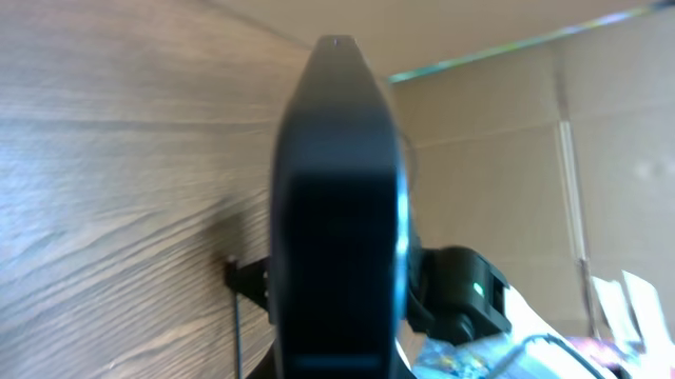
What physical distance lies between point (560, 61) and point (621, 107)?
7.12 inches

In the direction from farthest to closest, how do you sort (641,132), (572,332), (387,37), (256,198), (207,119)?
(572,332)
(641,132)
(387,37)
(256,198)
(207,119)

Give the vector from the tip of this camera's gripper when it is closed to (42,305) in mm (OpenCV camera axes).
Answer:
(-224, 54, 163)

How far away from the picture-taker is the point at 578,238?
0.902 m

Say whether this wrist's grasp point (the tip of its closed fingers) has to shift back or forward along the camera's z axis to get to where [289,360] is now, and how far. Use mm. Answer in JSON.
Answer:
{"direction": "back", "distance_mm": 41}

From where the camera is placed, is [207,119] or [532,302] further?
[532,302]

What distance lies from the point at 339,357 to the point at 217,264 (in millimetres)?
384

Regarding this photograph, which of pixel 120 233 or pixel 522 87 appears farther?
pixel 522 87

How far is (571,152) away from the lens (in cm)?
87.8

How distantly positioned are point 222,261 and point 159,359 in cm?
11.8

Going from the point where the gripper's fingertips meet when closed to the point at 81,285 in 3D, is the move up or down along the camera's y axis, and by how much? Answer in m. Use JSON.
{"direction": "down", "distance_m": 0.046}

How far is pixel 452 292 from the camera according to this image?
29.4 cm

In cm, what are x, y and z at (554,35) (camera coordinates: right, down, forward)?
(55.1, -39.6, 86.5)

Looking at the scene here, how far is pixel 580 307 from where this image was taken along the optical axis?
3.041ft

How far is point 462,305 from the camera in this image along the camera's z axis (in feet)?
0.933

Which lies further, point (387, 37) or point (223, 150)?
point (387, 37)

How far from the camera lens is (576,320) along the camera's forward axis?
93.7 centimetres

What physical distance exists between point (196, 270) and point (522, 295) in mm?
949

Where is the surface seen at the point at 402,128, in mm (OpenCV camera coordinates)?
(203, -195, 1091)

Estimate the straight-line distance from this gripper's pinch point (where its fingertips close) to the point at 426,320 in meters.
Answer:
0.224

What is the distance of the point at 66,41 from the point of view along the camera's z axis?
0.973ft

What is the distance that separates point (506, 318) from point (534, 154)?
0.748 metres

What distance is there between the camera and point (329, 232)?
48 millimetres

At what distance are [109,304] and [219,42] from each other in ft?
1.119

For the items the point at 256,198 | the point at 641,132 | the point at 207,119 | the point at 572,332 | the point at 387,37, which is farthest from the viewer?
the point at 572,332

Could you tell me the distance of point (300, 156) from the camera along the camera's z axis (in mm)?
49

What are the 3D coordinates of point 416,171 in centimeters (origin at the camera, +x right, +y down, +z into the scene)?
(24.7, -6.1, 109.0)
